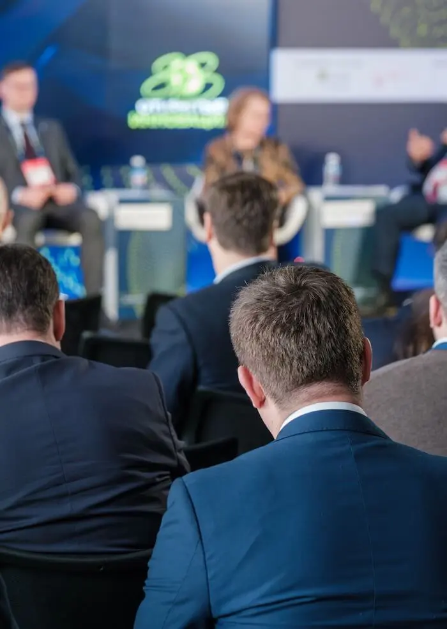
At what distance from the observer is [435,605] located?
2056 mm

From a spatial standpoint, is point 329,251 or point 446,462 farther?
point 329,251

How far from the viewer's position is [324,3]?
13.0 m

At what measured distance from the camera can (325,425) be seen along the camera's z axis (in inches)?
88.1

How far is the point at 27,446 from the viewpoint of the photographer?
3108 millimetres

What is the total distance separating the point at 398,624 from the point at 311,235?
1015cm

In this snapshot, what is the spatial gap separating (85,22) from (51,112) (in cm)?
74

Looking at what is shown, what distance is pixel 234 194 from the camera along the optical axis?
222 inches

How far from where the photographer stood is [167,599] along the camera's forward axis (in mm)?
2159

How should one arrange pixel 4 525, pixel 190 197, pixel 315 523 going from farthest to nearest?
pixel 190 197 → pixel 4 525 → pixel 315 523

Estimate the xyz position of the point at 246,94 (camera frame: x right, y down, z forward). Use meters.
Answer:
(0.16, -1.53, 11.36)

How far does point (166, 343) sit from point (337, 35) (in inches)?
328

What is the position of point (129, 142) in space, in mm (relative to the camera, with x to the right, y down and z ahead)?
(-739, -1350, 12809)

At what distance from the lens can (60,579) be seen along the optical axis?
106 inches

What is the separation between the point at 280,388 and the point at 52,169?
9142mm

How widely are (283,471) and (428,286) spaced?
1111cm

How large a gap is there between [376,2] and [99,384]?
1014 centimetres

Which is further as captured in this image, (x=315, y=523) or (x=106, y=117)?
(x=106, y=117)

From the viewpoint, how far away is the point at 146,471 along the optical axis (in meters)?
3.27

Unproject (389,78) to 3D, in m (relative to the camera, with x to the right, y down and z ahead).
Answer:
(1.33, -1.89, 13.10)

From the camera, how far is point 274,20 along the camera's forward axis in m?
12.8

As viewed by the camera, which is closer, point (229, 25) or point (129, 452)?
point (129, 452)

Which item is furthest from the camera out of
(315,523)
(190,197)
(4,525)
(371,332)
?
(190,197)
